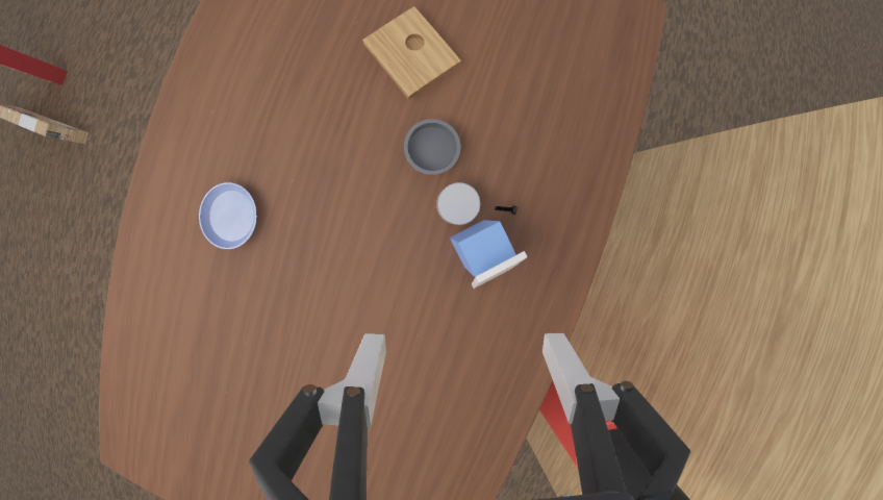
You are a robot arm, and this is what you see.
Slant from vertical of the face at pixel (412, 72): 90 degrees
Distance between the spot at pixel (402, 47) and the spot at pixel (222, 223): 274 mm
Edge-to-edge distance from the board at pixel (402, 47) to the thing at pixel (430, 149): 31 mm
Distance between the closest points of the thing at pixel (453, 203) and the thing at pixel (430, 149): 14 mm
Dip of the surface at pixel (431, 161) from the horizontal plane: 0 degrees
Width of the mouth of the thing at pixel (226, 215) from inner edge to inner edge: 68 mm
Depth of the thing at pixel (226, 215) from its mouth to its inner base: 12 mm
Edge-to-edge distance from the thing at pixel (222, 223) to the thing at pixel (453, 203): 191 mm
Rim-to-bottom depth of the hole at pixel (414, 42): 11 mm
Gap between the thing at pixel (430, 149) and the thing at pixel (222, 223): 167 mm
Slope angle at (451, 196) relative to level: 0 degrees
